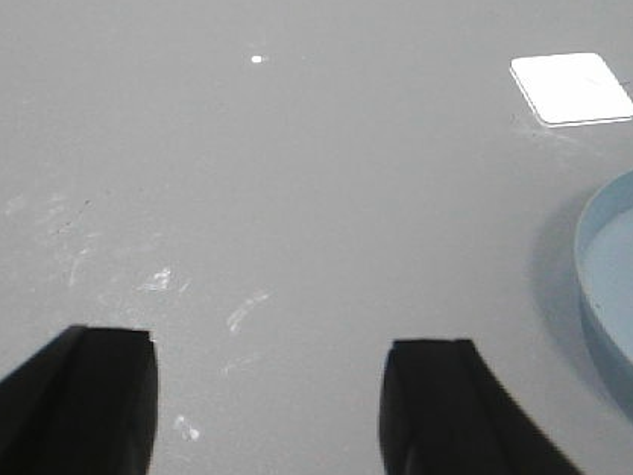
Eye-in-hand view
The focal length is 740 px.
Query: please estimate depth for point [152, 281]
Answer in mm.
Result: 386
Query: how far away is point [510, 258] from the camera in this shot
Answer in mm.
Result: 412
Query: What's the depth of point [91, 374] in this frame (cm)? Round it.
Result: 10
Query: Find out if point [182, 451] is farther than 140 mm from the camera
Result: yep
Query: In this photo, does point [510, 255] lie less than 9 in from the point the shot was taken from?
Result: nope
